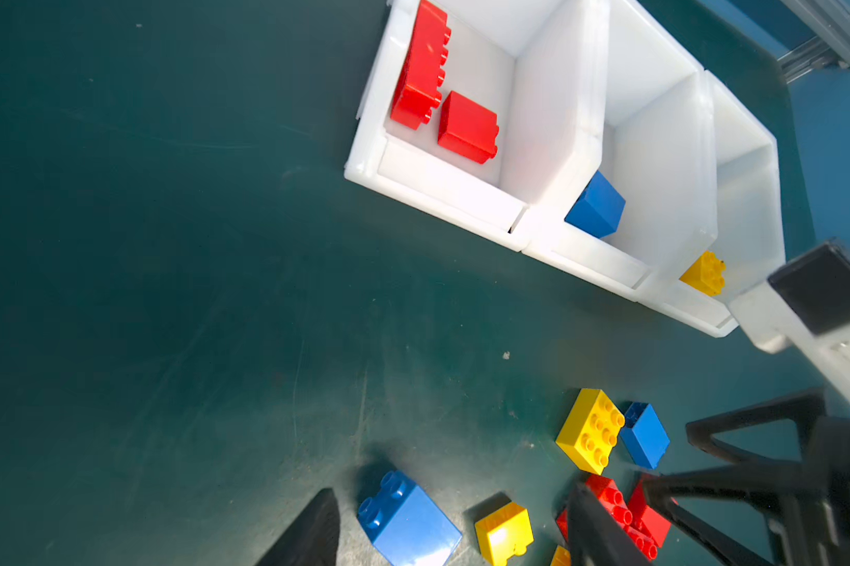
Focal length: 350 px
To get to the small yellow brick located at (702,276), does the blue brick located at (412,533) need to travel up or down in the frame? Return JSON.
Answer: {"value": "up"}
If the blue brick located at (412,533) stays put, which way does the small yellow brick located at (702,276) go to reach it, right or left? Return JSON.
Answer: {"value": "left"}
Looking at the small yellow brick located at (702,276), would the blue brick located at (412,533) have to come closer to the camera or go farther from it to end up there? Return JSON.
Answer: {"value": "farther"}
